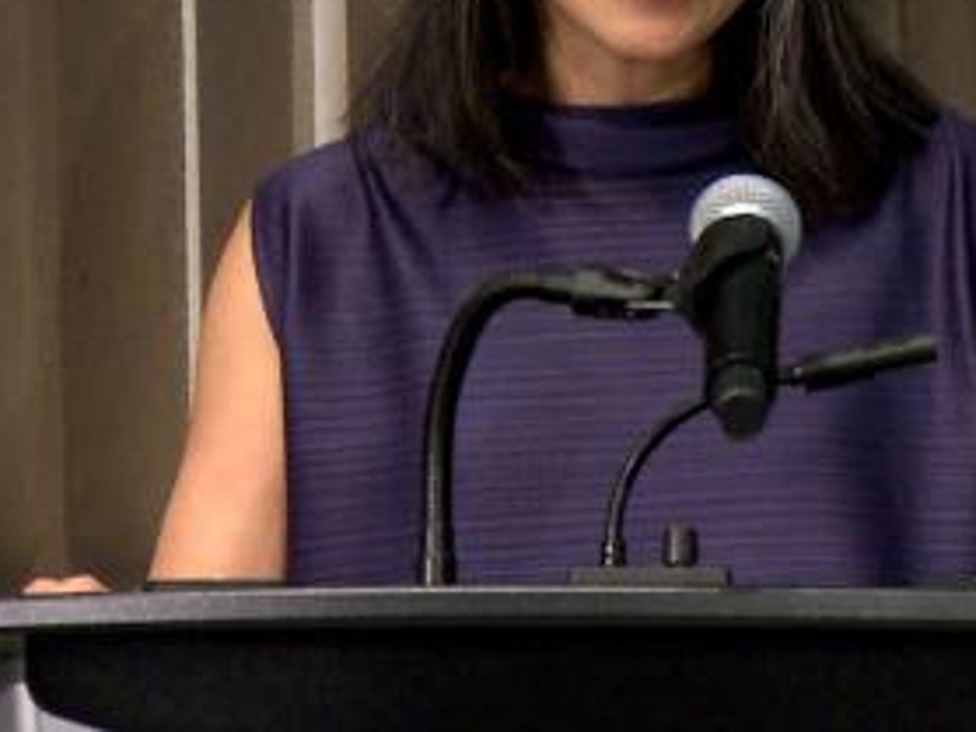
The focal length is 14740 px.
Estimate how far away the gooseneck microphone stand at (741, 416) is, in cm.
510.0
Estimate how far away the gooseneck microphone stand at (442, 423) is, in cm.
512.2
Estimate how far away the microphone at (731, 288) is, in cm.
505.6
